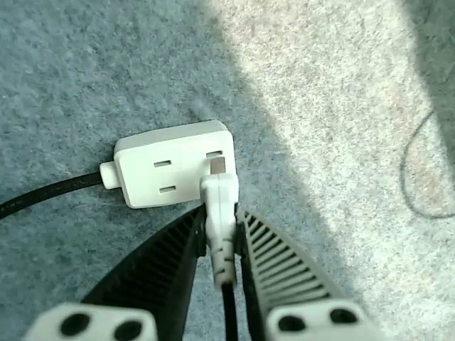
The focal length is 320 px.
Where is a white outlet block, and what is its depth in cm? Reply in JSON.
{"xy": [171, 166], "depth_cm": 13.5}
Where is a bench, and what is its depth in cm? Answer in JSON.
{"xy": [86, 63], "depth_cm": 12.9}
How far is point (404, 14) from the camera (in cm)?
15.4
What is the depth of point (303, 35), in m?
0.146
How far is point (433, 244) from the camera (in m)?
0.228
